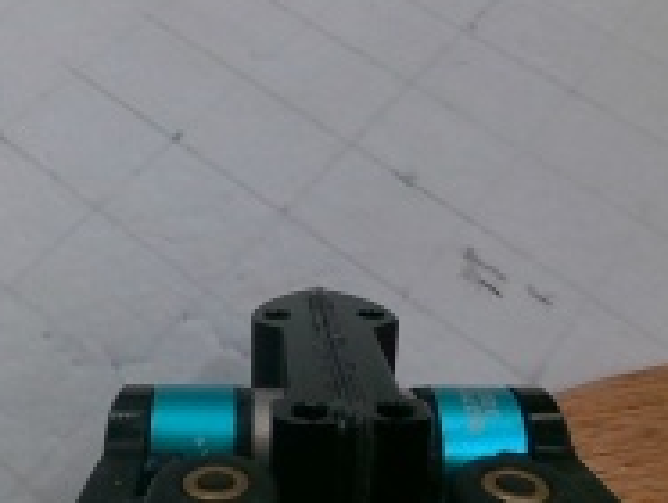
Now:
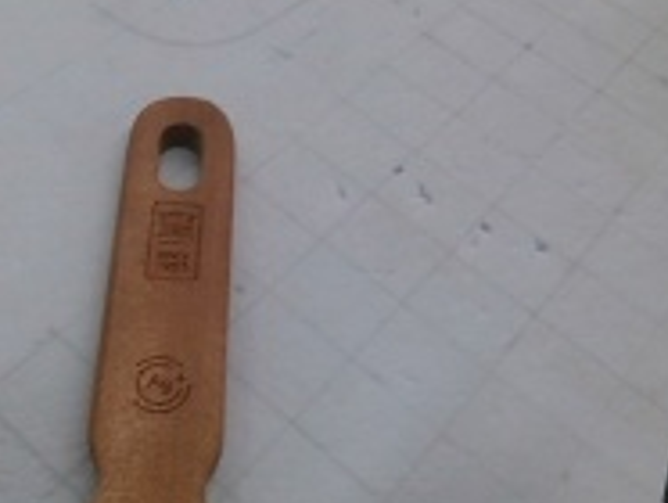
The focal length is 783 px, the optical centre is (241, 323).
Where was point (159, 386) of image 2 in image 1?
out of view
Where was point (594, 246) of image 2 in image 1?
out of view
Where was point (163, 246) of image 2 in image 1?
out of view
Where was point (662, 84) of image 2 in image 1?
[403, 185]
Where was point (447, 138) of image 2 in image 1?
out of view
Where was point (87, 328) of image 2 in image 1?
out of view
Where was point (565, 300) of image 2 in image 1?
out of view
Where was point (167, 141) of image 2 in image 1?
out of view
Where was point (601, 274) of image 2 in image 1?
out of view
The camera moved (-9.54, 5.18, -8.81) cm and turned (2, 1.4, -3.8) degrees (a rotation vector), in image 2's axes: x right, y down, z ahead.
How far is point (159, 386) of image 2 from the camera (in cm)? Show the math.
In image 1: out of view, so can't triangulate
Depth by eye ≈ 14.8 cm
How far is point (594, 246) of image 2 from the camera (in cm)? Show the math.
In image 1: out of view, so can't triangulate
Depth by eye ≈ 19.0 cm
